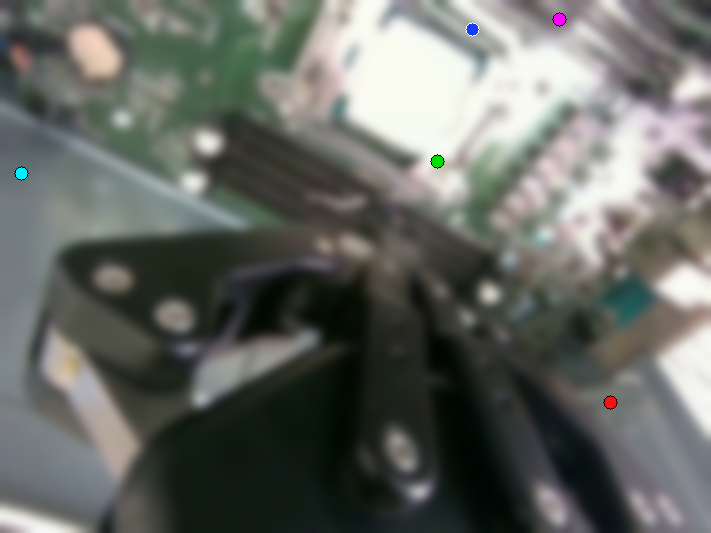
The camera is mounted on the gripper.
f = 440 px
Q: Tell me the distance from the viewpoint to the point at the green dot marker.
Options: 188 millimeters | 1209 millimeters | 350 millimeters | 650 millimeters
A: 188 millimeters
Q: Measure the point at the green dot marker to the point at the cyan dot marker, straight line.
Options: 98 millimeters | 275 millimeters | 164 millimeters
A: 164 millimeters
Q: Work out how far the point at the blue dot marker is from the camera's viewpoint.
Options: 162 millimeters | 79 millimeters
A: 162 millimeters
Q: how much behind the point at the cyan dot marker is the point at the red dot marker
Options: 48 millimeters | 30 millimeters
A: 30 millimeters
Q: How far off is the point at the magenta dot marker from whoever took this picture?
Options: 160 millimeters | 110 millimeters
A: 160 millimeters
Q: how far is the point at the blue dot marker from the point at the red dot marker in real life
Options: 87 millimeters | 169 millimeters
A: 169 millimeters
